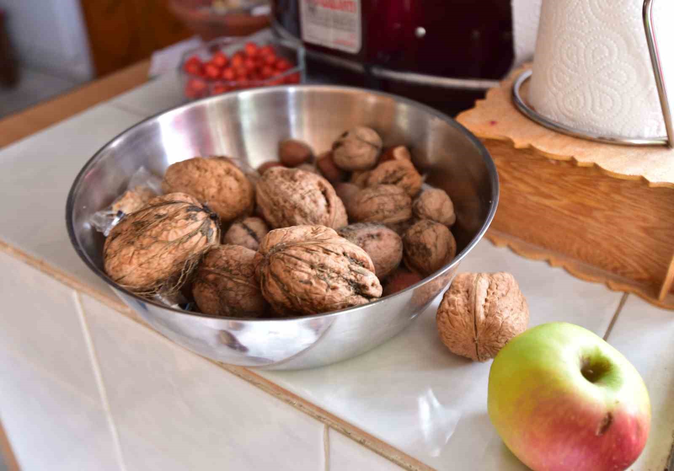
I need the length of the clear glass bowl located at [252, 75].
about 9.1 cm

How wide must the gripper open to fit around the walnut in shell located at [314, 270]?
about 4.0 cm

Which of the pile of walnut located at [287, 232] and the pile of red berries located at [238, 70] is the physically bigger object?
the pile of walnut

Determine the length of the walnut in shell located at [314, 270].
about 5.7 cm

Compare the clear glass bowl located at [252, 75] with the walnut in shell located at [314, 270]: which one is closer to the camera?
the walnut in shell

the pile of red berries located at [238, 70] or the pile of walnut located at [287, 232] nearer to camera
the pile of walnut

